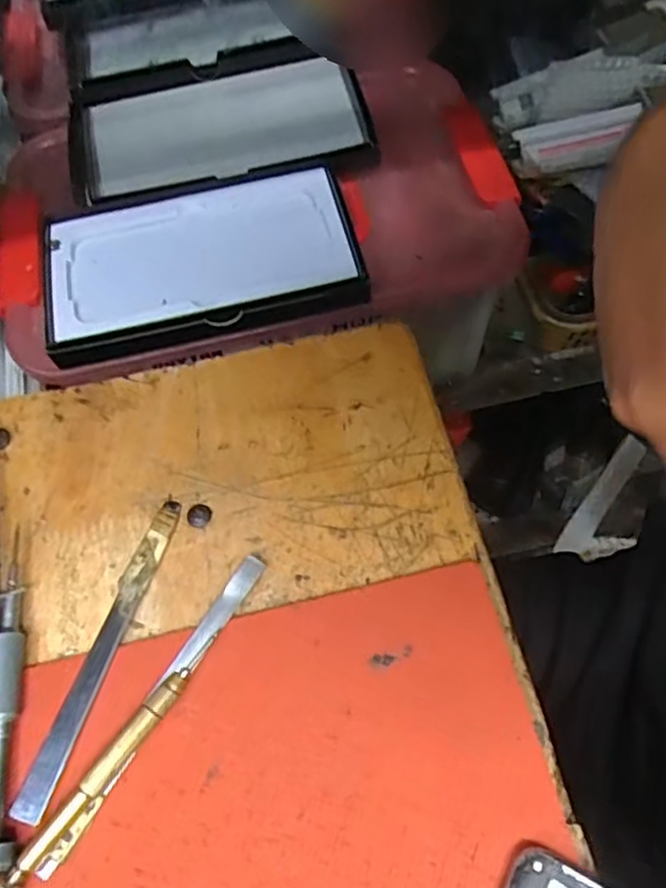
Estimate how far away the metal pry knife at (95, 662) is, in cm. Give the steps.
Edge pixels: (175, 502), (20, 822)
Actual span parallel to the image plane ≈ 14.2 cm
Apparent span = √((175 − 20)² + (822 − 502)²) = 356 px
Focal length ≈ 660 px
Distance from the camera = focal length × actual span ÷ apparent span = 660 × 14.2 ÷ 356 = 26.3 cm
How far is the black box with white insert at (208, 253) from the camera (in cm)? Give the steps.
Edge pixels: (44, 300), (353, 230)
Actual span parallel to the image plane ≈ 17.9 cm
Apparent span = √((353 − 44)² + (300 − 230)²) = 317 px
Distance from the camera = focal length × actual span ÷ apparent span = 660 × 17.9 ÷ 317 = 37.3 cm
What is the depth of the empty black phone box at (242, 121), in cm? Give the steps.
Edge pixels: (69, 150), (366, 110)
Actual span parallel to the image plane ≈ 19.2 cm
Apparent span = √((366 − 69)² + (150 − 110)²) = 300 px
Distance from the camera = focal length × actual span ÷ apparent span = 660 × 19.2 ÷ 300 = 42.2 cm
